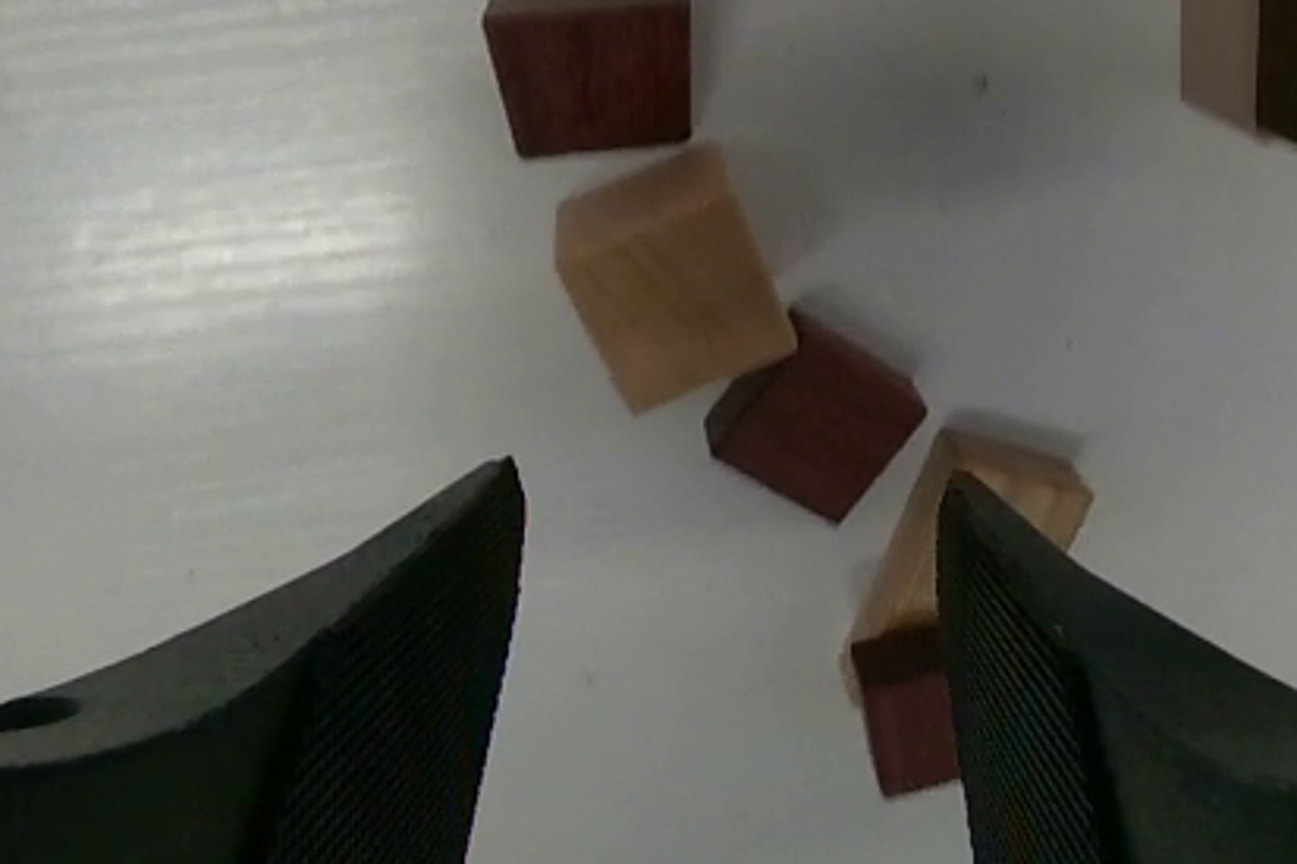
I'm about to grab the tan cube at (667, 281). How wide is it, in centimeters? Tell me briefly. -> The tan cube at (667, 281) is approximately 2.9cm in width.
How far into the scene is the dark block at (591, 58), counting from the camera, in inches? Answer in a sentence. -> Looking through the camera, the dark block at (591, 58) is about 7.2in away.
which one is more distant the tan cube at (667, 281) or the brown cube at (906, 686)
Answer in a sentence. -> Of the two, the tan cube at (667, 281) and the brown cube at (906, 686), the farther is the brown cube.
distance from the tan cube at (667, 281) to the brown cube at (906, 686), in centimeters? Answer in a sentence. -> Measured point to point, the tan cube at (667, 281) and the brown cube at (906, 686) are 9.5cm apart.
